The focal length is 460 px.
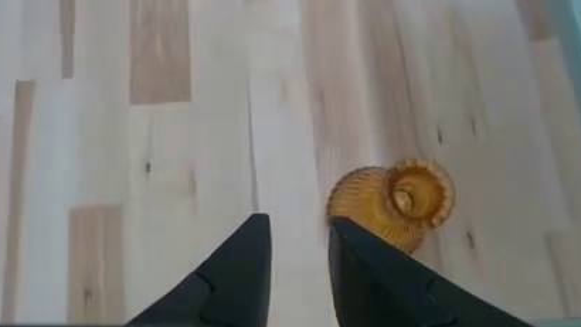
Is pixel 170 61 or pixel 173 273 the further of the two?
pixel 170 61

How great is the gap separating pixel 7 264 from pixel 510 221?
35.1 cm

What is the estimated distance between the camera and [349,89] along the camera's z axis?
35.1cm

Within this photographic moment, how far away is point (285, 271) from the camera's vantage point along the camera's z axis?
31.5cm

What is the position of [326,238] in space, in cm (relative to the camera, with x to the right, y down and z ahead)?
(2.4, 5.2, 32.2)

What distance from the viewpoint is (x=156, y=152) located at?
32.8cm

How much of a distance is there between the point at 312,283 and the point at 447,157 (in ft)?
0.440

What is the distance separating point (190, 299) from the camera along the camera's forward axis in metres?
0.065

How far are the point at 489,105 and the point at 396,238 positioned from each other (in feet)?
0.460

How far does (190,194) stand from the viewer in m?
0.323

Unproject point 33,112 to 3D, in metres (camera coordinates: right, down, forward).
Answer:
(-0.192, -0.038, 0.328)

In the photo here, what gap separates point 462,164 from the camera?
34.3 cm

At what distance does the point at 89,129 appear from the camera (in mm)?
328

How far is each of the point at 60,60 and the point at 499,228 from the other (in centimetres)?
34.7

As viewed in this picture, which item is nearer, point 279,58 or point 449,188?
point 449,188

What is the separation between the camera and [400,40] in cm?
36.4

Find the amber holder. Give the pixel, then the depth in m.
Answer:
(391, 201), 0.244 m

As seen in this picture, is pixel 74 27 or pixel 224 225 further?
pixel 74 27
